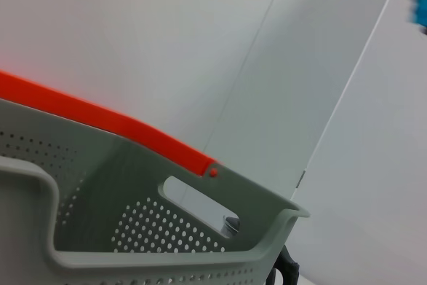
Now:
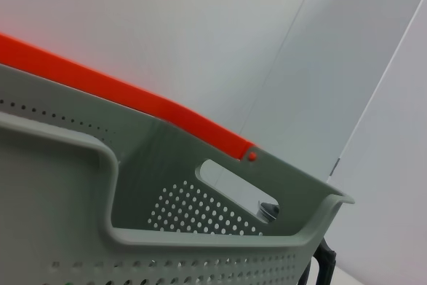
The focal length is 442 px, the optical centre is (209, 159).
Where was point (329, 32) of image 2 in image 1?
[289, 49]
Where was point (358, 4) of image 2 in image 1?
[316, 22]
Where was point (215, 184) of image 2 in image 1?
[181, 200]
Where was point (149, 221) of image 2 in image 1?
[113, 239]
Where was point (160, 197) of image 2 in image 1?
[123, 215]
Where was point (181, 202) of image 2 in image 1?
[145, 219]
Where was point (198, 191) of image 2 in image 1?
[162, 207]
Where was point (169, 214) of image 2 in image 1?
[133, 232]
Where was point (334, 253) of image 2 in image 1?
[297, 265]
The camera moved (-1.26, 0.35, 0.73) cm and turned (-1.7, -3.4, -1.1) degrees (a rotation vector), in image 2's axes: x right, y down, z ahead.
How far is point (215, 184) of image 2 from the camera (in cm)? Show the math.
Same point in image 1: (181, 200)
Lens distortion: small
Corrected for the turn = (181, 200) rotated by (1.7, 3.4, 1.1) degrees = (207, 186)
Parallax in x = 207 - 215 = -8 px, too small to triangulate
Depth: about 68.9 cm
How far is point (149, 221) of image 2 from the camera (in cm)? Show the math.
Same point in image 1: (113, 239)
Lens distortion: small
Corrected for the turn = (113, 239) rotated by (1.7, 3.4, 1.1) degrees = (139, 223)
Parallax in x = 139 - 149 = -10 px
Pixels from centre = 139 - 209 = -70 px
Depth = (focal length * move right - pixels from centre * move ahead) / parallax = (442 * (-1.26) - (-70) * 0.73) / (-10) = (-556.92 - (-51.1)) / (-10) = -505.82 / (-10) = 50.6 cm
